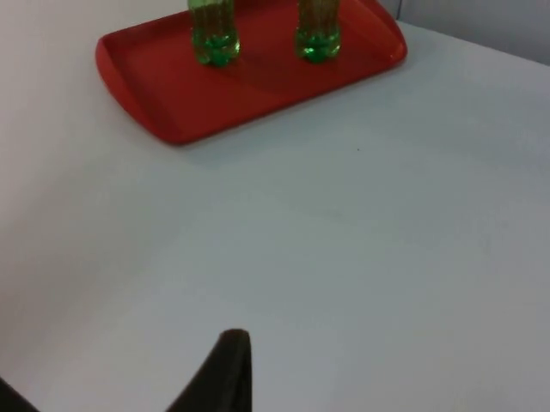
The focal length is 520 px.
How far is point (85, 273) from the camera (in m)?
0.476
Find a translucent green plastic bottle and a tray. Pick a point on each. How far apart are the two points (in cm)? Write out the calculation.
Translucent green plastic bottle: at (216, 45), depth ≈ 66.8 cm
Tray: at (184, 100), depth ≈ 64.0 cm
Offset across the image ≈ 8.5 cm
Depth offset = 66.8 - 64.0 = 2.8 cm
Total distance = √(offset across the image² + depth offset²) = √(8.5² + 2.8²) = 8.9 cm
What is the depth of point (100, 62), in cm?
66.0
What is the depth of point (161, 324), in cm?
43.9
